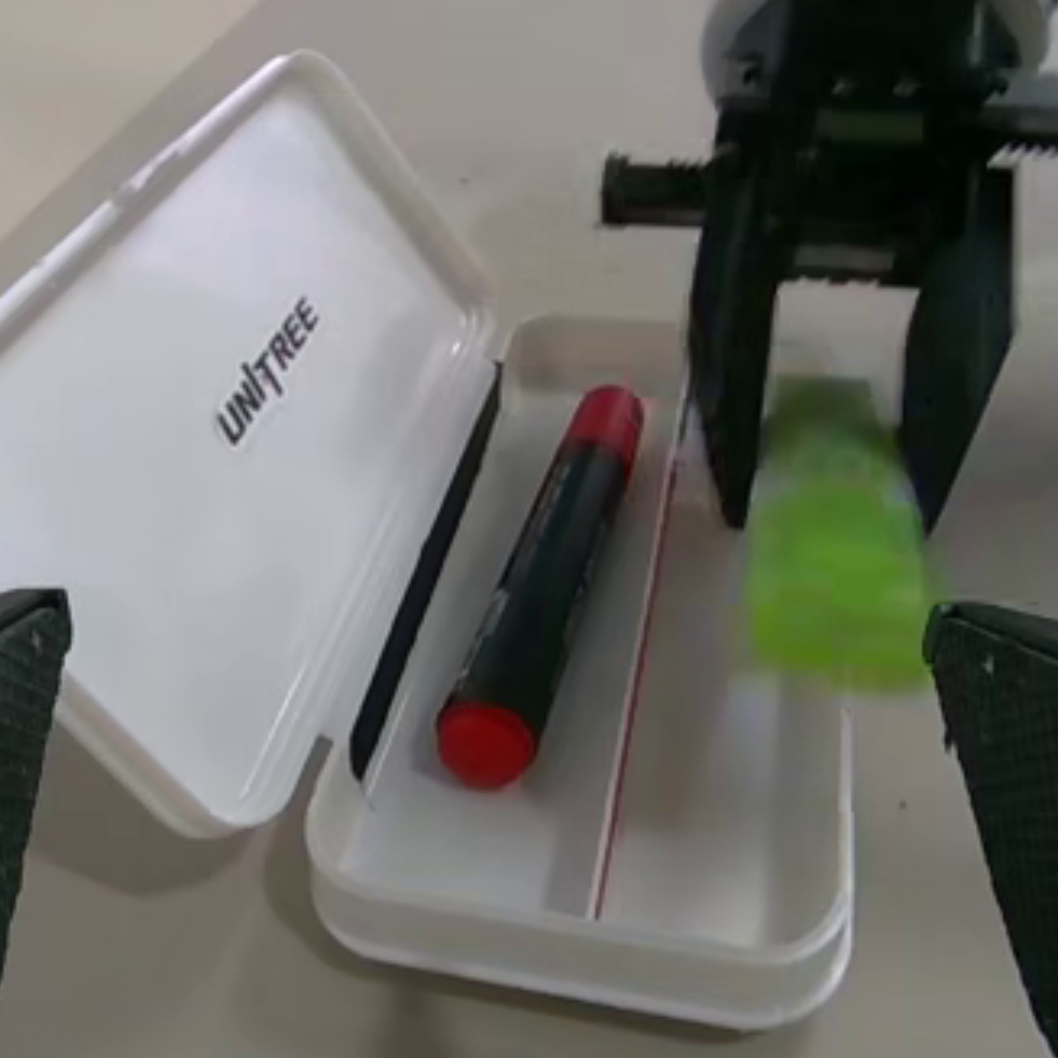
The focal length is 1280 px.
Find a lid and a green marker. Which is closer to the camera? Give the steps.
Lid: pixel (205, 425), depth ≈ 25.2 cm
Green marker: pixel (839, 567), depth ≈ 19.9 cm
Compare the depths: 19.9 < 25.2
Closer: green marker
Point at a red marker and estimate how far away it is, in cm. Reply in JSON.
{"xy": [506, 684], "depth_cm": 23.3}
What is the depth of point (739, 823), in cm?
21.8
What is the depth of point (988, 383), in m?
0.227
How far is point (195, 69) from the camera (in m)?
0.600
